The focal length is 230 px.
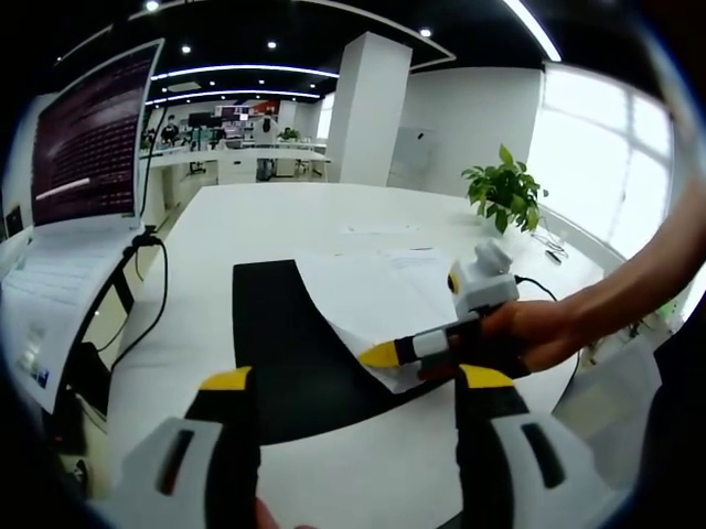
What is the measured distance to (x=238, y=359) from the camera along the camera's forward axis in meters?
0.23

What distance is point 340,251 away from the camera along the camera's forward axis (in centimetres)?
50.1

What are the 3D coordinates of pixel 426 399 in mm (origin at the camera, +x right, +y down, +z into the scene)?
(81, 156, 228)

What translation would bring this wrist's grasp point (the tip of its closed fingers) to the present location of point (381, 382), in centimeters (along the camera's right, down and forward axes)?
(2.5, 7.9, 12.8)

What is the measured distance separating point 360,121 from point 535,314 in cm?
297.7

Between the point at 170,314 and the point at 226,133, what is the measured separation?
15.813ft

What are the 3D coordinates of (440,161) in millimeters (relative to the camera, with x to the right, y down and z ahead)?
(1204, -1469, 2928)

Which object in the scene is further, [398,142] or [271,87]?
[271,87]

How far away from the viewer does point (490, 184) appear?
2.686 feet

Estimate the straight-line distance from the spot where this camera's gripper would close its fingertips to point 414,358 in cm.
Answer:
11.7

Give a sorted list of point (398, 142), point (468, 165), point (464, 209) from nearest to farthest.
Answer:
1. point (464, 209)
2. point (468, 165)
3. point (398, 142)

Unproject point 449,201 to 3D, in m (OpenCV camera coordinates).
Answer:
(0.566, -0.385, 1.295)

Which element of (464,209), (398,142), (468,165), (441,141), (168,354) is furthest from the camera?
(398,142)

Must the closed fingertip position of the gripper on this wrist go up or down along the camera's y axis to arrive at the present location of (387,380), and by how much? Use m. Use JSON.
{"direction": "down", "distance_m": 0.075}

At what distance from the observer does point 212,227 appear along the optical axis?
514 mm

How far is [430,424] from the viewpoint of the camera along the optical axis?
199 mm

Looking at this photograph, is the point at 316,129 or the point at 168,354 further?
the point at 316,129

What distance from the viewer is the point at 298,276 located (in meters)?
0.40

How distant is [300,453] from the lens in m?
0.16

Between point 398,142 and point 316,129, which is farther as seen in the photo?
point 316,129

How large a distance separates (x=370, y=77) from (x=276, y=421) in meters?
3.20

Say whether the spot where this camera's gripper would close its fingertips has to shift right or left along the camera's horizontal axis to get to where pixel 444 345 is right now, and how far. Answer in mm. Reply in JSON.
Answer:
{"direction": "right", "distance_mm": 78}

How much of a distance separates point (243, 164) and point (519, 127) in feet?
9.91

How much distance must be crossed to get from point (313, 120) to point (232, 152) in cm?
569.2

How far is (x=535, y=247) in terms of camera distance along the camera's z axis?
2.902ft

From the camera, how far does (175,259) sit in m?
0.37

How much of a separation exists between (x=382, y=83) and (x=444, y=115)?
103.5cm
